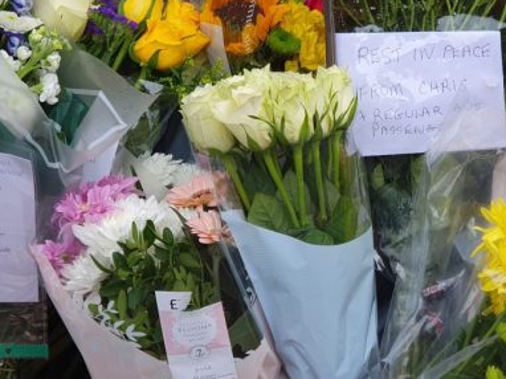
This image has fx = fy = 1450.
What is the Euclidean distance between the white chrysanthemum @ (123, 223) and the handwritten note @ (424, 88)? Approx. 29.0 centimeters.
What distance is the white chrysanthemum @ (123, 223) from the camera at? Approx. 119.4 centimeters.
the depth at the surface at (488, 134)? Approx. 127.6 centimeters.
I want to know how far the surface at (272, 261) is from the surface at (65, 274). Approx. 17.8 centimeters.
How much distance lies between the surface at (306, 130) and the surface at (488, 134), point to point? Approx. 19.5 centimeters.
What's the range from the camera to the handwritten note @ (424, 88)? Approx. 128.9 centimeters.
please estimate depth for the surface at (306, 130) Approx. 115.3 centimeters.
